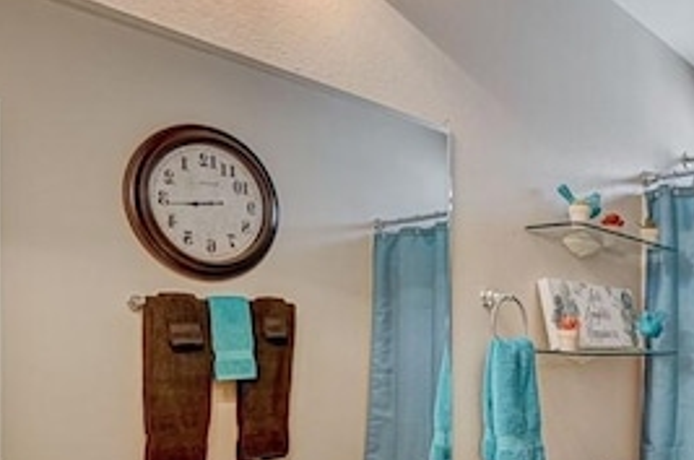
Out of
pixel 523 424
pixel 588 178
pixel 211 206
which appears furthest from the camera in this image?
pixel 588 178

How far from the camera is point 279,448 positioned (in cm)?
129

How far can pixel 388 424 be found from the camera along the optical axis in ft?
4.79

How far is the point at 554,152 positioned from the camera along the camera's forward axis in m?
2.01

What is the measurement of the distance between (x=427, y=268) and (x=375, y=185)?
23 cm

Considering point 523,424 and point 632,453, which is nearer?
point 523,424

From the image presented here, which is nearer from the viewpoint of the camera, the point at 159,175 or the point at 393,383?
the point at 159,175

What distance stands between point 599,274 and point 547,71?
25.6 inches

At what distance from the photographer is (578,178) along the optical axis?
209 centimetres

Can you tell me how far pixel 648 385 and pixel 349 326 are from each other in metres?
1.39

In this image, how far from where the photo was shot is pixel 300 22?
1.47 metres

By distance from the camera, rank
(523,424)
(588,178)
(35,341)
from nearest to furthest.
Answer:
(35,341) < (523,424) < (588,178)

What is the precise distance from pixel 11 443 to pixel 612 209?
181 centimetres

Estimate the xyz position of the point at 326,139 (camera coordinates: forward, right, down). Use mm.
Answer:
(1469, -22, -172)

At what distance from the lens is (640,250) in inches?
92.0

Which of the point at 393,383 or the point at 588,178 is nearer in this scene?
the point at 393,383

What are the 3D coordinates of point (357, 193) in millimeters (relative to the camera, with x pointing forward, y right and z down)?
(1498, 37, -69)

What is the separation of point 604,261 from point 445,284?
2.60 ft

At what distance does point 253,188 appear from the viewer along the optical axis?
1.34 m

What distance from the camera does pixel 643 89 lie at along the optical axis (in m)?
2.38

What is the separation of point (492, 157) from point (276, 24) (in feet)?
2.17

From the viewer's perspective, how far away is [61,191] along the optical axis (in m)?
1.14

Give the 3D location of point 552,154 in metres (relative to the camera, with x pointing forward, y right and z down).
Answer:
(2.01, 0.61, -0.23)
